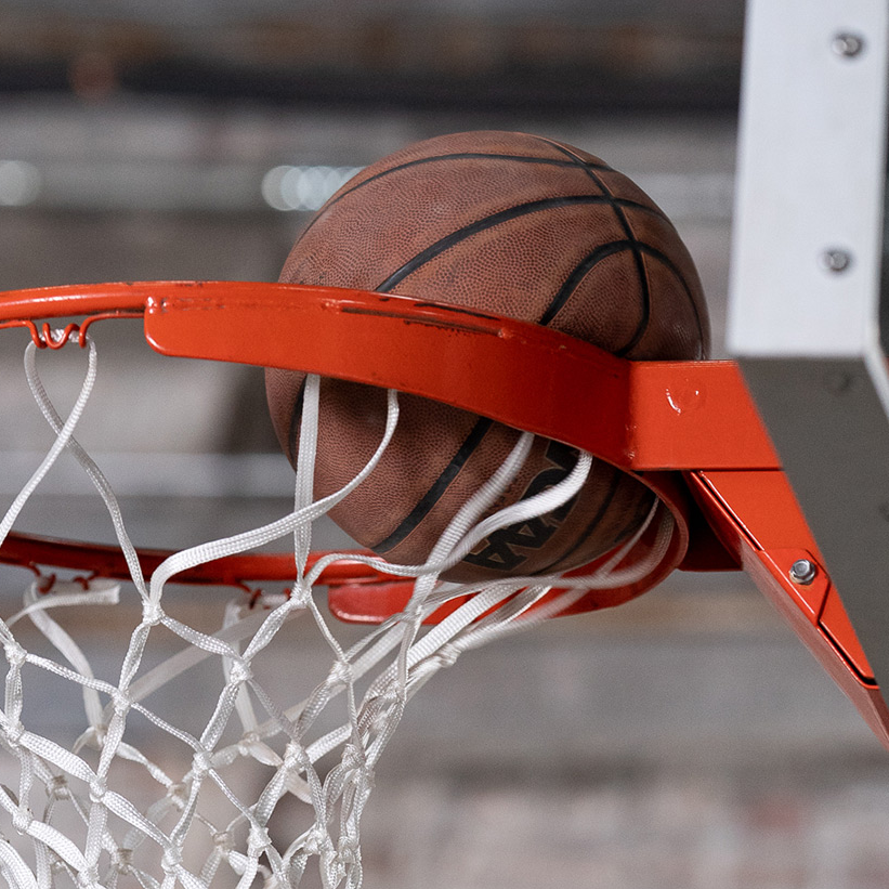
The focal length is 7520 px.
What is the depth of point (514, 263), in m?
3.545
